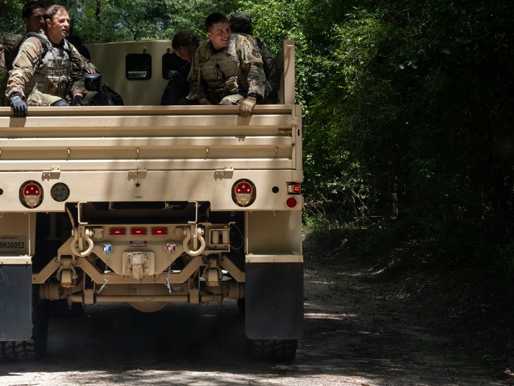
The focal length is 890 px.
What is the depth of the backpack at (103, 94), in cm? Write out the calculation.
Endpoints: (86, 103), (124, 103)
Actual span ≈ 35.2 cm
Apparent span = 124 − 86 = 38 px
Distance = focal length × actual span ÷ apparent span = 890 × 35.2 ÷ 38 = 824.4 cm
